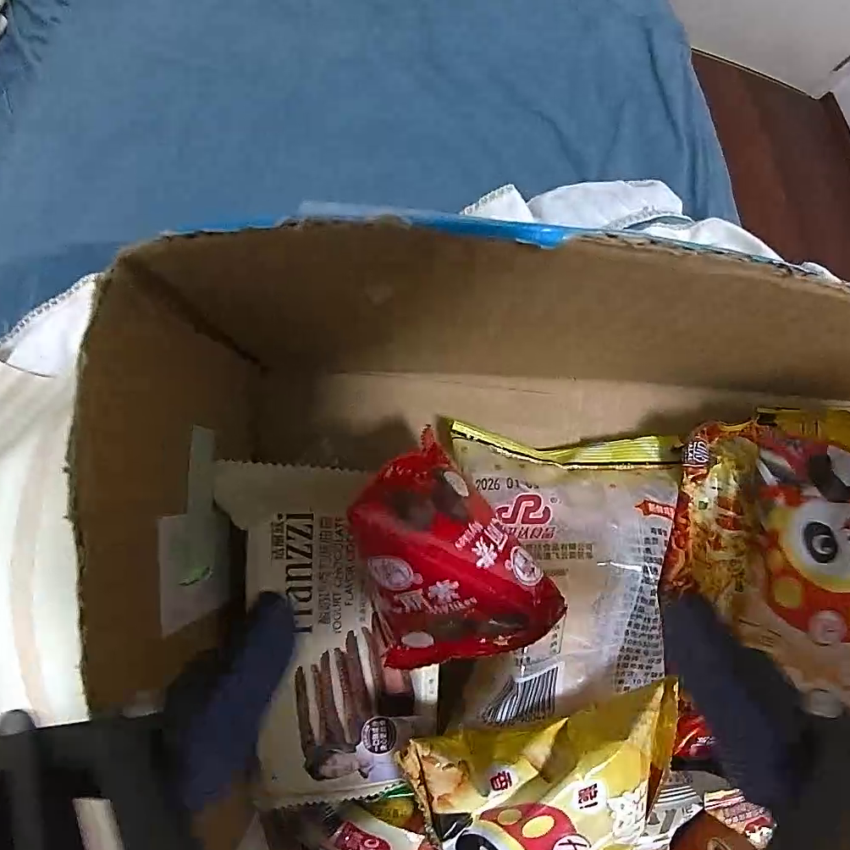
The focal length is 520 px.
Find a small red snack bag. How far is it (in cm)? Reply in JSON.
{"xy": [455, 554], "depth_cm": 11.3}
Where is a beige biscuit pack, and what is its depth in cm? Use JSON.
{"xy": [305, 596], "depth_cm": 13.2}
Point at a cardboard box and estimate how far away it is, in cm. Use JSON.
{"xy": [560, 298], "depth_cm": 10.4}
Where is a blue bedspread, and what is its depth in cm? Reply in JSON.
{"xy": [305, 62], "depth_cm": 49.5}
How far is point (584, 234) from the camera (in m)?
0.079
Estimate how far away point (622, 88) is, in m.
0.544
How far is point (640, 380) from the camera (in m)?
0.182
